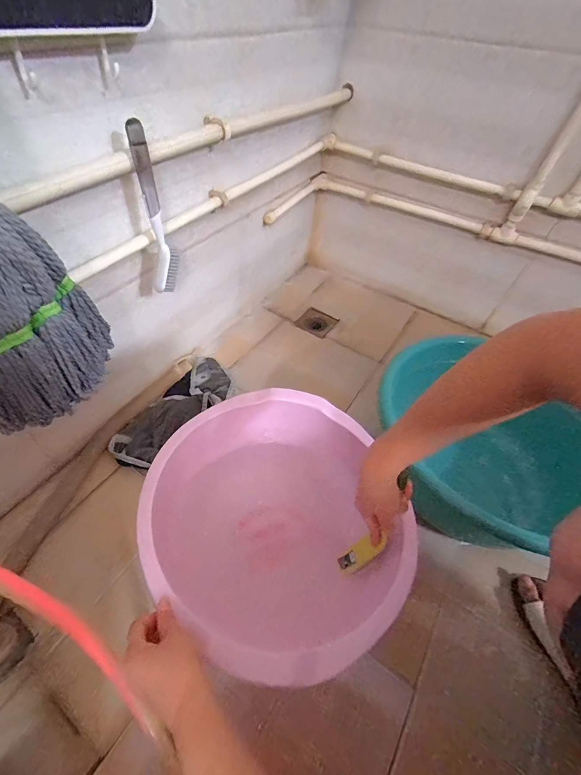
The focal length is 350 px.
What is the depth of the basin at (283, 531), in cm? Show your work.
Edge pixels: (276, 388), (276, 686)
Actual span across the line of sight ≈ 46.8 cm
Span in pixels = 686 - 388 = 298 px
Depth = focal length · actual span / span in pixels = 350 · 46.8 / 298 = 55.0 cm
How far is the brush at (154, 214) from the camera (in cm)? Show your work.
Edge pixels: (138, 119), (169, 291)
Actual span across the line of sight ≈ 26.7 cm
Span in pixels = √((169 - 138)² + (291 - 119)²) = 175 px
Depth = focal length · actual span / span in pixels = 350 · 26.7 / 175 = 53.4 cm
